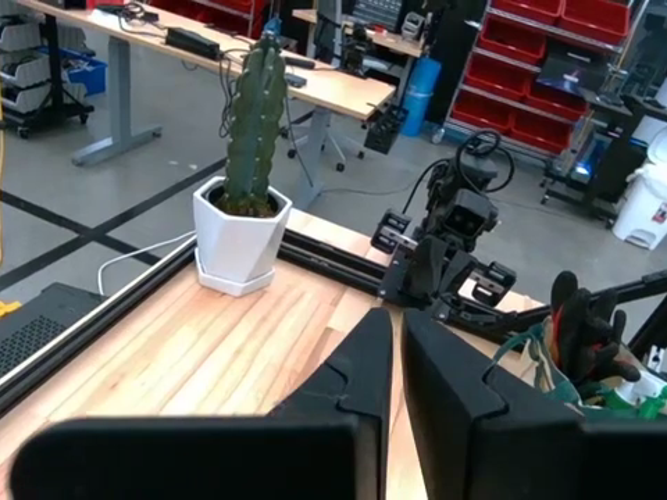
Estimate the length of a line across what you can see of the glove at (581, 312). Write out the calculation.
Physical span ~ 13.0 cm
Edges: (573, 273), (597, 379)
Apparent span = sqrt((597 - 573)**2 + (379 - 273)**2) = 109 px
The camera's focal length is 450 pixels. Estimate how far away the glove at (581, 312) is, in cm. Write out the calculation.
Distance from the camera = focal length * physical span / apparent span = 450 * 13.0 / 109 = 53.7 cm
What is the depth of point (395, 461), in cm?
53.3
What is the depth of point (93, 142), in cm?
275.8
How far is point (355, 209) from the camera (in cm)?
282.2
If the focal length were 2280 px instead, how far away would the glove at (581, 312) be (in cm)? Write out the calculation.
Distance from the camera = focal length * physical span / apparent span = 2280 * 13.0 / 109 = 271.9 cm
